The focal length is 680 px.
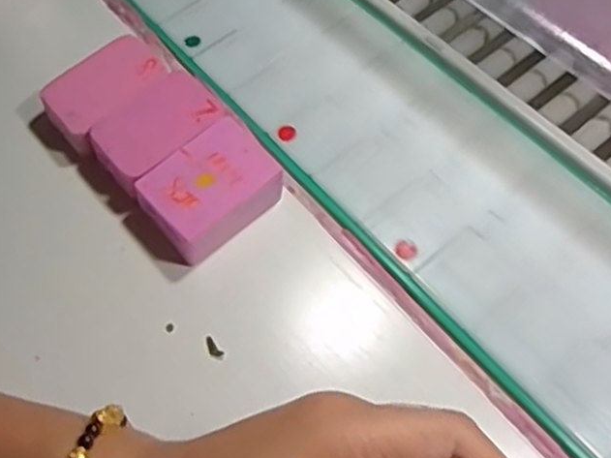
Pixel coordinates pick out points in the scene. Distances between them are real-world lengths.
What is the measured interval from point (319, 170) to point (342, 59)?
0.273 feet

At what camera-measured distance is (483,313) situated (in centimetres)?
37.0

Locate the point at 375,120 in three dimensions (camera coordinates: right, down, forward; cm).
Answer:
(4.0, -6.5, 41.3)

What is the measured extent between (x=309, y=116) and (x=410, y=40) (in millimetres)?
93

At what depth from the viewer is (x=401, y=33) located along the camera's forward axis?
1.484 feet

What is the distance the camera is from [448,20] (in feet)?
1.53

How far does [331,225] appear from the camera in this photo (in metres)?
0.39

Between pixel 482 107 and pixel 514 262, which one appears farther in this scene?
pixel 482 107

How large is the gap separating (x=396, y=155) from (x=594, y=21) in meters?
0.13

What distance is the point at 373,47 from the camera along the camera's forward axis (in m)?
0.44

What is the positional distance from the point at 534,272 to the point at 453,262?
1.61 inches

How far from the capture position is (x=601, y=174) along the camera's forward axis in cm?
41.7

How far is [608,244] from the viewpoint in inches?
15.41

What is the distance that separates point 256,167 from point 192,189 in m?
0.04

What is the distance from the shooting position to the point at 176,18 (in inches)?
17.29

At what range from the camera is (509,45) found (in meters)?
0.46

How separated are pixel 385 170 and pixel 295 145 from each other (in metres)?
0.05

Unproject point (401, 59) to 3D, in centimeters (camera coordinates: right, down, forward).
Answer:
(5.9, -10.8, 43.8)

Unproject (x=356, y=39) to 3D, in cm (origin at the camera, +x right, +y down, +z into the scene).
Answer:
(3.2, -12.3, 44.1)
